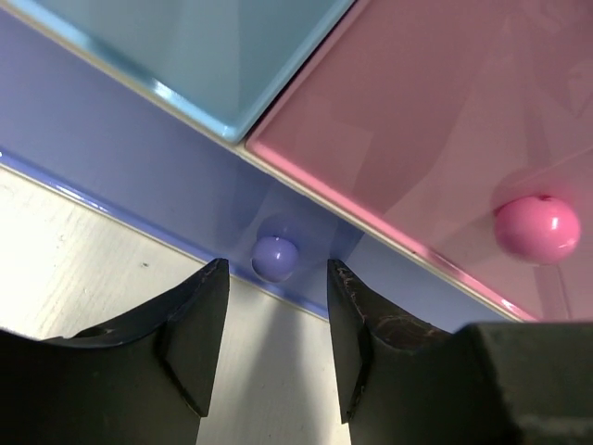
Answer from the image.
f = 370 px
Measured from the camera, the shiny pink ball knob at pixel column 536, row 229 is 9.1 centimetres away.
To fit around the small round purple knob at pixel column 275, row 258, the fingers should spread 1.7 centimetres.
